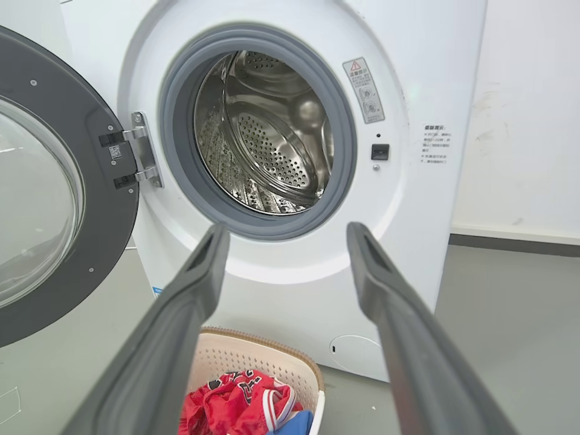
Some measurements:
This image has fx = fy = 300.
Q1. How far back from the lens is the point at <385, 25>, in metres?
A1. Approx. 0.321 metres

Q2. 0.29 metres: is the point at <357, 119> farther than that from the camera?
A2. Yes

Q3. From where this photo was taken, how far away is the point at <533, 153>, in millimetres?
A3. Approx. 833 millimetres

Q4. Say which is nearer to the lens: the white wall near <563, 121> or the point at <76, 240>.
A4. The point at <76, 240>

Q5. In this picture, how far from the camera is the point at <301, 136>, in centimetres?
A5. Approx. 83.0 centimetres

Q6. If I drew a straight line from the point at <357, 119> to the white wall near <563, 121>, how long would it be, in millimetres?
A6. Approx. 746 millimetres

